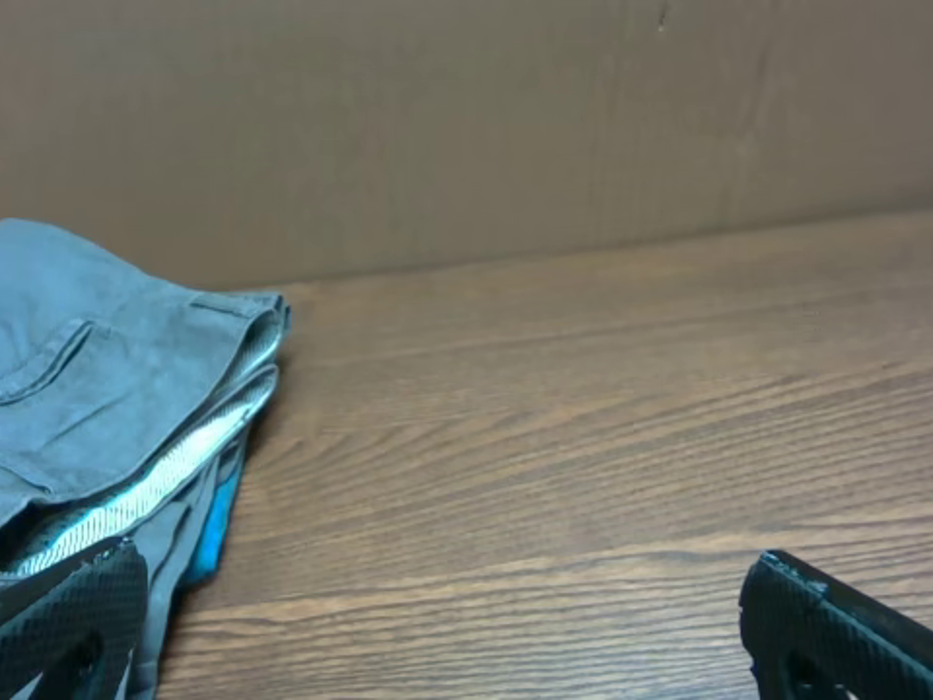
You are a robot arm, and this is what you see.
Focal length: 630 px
Input: Is the gap between the fingertips and the denim seen at (x=43, y=360) smaller than 0.5 m?
(A) No
(B) Yes
Output: (B)
